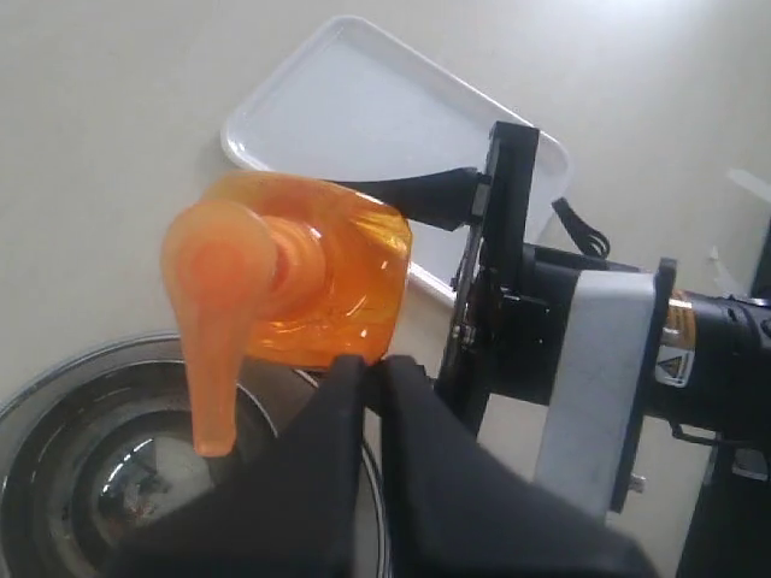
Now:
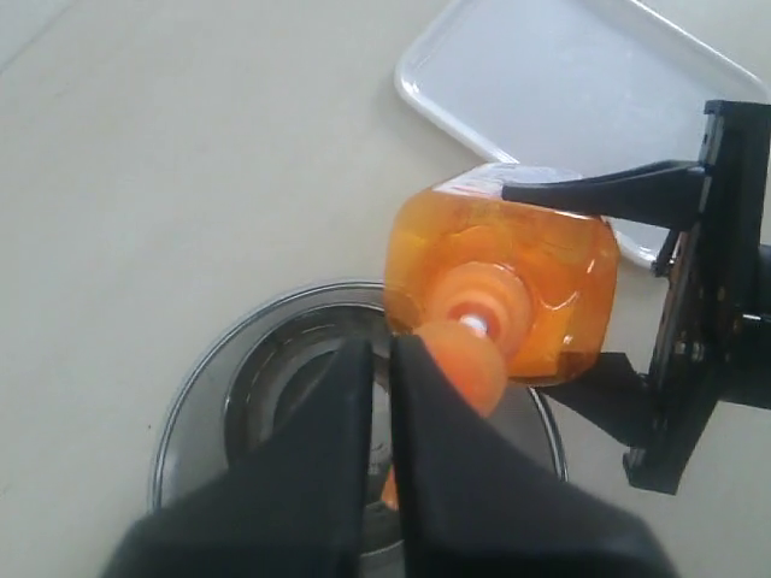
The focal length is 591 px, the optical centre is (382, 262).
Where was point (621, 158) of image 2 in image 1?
hidden
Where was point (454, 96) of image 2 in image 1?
[281, 151]
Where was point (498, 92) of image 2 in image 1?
[323, 147]
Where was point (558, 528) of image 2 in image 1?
on the gripper
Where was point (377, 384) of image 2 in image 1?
[181, 449]
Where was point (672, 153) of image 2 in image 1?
hidden
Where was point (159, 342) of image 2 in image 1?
out of view
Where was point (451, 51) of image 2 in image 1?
[276, 108]
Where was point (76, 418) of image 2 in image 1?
out of view
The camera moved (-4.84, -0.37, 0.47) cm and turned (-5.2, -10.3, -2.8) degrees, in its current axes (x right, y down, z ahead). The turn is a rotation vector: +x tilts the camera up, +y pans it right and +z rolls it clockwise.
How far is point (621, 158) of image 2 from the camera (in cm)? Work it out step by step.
Same point in image 1: hidden, so can't triangulate
Depth by eye ≈ 46.7 cm
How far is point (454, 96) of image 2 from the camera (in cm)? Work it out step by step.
Same point in image 1: (281, 151)
Lens distortion: small
Corrected for the turn = (281, 151) rotated by (5.2, 10.3, 2.8) degrees = (394, 94)
Disparity in x = 394 - 454 = -60 px
Pixels from centre = 394 - 382 = 12 px
Depth = (focal length · move right - pixels from centre · move ahead) / disparity = (591 · (-4.84) - 12 · 0.47) / (-60) = (-2860.44 - 5.64) / (-60) = -2866.08 / (-60) = 47.8 cm
